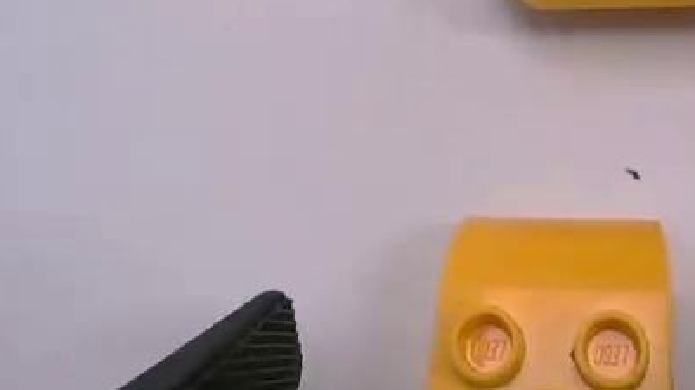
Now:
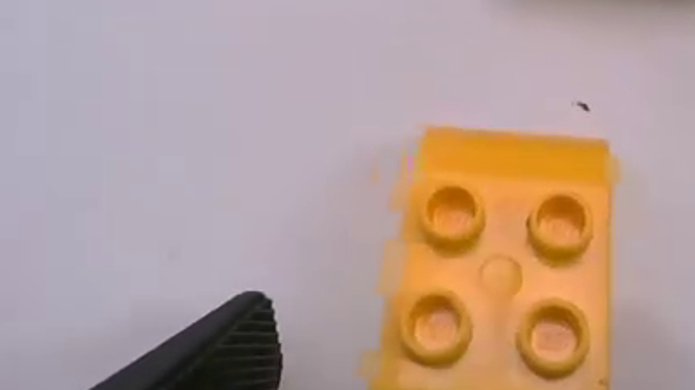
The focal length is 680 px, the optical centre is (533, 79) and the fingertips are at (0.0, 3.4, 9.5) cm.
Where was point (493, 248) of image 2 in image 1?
[536, 382]
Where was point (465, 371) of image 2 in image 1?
out of view
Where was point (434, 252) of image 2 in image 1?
out of view
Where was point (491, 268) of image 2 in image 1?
out of view
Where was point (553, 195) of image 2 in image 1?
[601, 317]
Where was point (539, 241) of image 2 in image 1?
[588, 376]
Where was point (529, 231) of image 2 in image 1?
[575, 363]
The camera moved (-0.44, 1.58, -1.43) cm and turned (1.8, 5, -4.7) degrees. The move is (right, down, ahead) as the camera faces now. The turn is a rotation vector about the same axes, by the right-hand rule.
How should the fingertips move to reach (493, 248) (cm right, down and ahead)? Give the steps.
Match in image 1: (536, 382)
Lens distortion: small
Without the rotation = (536, 382) rotated by (-1.8, -5, 4.7) degrees = (450, 406)
Disparity in y = 406 − 248 = 158 px
Pixels from centre = 406 − 79 = 327 px
Depth = (focal length × move down − pixels from centre × move ahead) / disparity = (680 × 1.58 − 327 × (-1.43)) / 158 = (1074.4 − (-467.61)) / 158 = 1542.01 / 158 = 9.8 cm
Right of the camera = (x − centre x) × depth / focal length = (493 − 533) × 9.8 / 680 = -0.6 cm
Down from the camera = (y − centre y) × depth / focal length = (248 − 79) × 9.8 / 680 = 2.4 cm
From the fingertips = (right, down, depth) − fingertips = (-0.6, 2.4, 9.8) − (0.0, 3.4, 9.5) = (-0.6, -1.0, 0.3) cm
Would the fingertips close on that exact spot? maybe
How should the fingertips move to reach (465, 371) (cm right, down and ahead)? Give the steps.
Match in image 1: out of view, so can't triangulate
Depth ≈ 8.6 cm
Right of the camera = (x − centre x) × depth / focal length = (465 − 533) × 8.6 / 680 = -0.9 cm
Down from the camera = (y − centre y) × depth / focal length = (371 − 79) × 8.6 / 680 = 3.7 cm
From the fingertips = (right, down, depth) − fingertips = (-0.9, 3.7, 8.6) − (0.0, 3.4, 9.5) = (-0.9, 0.3, -0.9) cm
Would the fingertips close on that exact spot? yes
